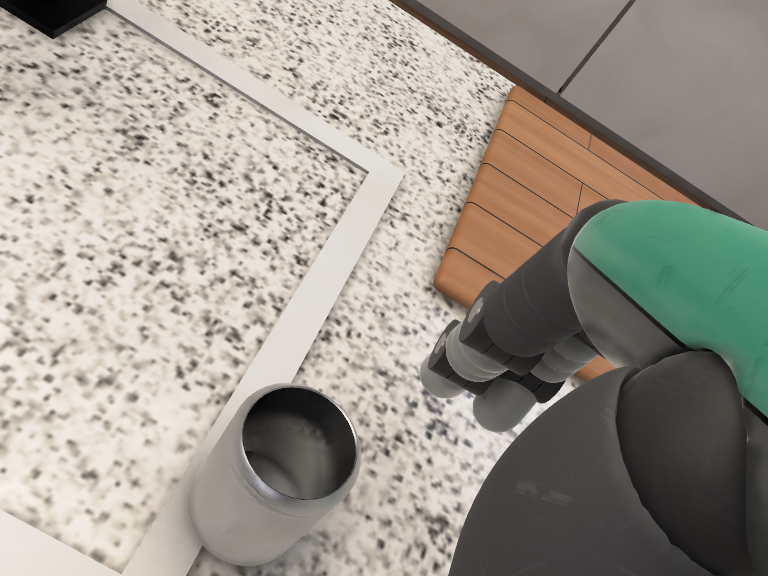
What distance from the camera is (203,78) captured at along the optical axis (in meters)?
0.676

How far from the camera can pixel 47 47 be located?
0.607 meters

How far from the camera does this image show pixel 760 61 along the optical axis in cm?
272.7

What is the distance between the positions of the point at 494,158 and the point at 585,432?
72.2 centimetres

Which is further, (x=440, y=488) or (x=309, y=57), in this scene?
(x=309, y=57)

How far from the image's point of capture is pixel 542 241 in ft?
2.420

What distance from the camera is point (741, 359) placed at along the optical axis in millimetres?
88

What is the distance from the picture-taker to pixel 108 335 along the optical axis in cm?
47.4

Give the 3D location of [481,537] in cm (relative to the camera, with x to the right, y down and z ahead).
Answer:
(1.5, 3.8, 10.6)

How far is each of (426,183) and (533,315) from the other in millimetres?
571

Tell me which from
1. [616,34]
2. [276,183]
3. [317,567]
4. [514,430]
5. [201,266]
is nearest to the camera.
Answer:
[317,567]

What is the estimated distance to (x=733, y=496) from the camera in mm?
83

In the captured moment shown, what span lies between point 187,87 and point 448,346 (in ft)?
1.711

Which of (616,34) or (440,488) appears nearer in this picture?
(440,488)

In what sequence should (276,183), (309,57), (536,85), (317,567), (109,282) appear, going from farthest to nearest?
(536,85)
(309,57)
(276,183)
(109,282)
(317,567)

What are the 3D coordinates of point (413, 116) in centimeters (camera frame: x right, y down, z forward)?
(3.4, -19.7, 80.2)

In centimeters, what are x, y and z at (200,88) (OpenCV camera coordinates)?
(-17.5, -19.1, 66.5)

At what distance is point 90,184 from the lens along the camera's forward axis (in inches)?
21.31

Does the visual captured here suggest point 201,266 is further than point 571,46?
No

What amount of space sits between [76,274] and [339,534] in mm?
256

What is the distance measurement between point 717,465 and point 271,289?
49.4 centimetres

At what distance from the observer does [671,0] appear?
2.685m

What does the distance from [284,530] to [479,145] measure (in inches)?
22.33
